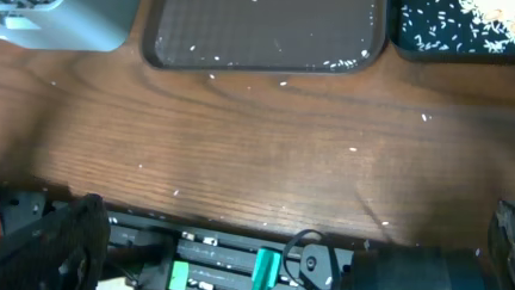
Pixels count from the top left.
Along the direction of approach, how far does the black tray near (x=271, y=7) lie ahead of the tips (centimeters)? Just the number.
38.1
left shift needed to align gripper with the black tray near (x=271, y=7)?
Yes.
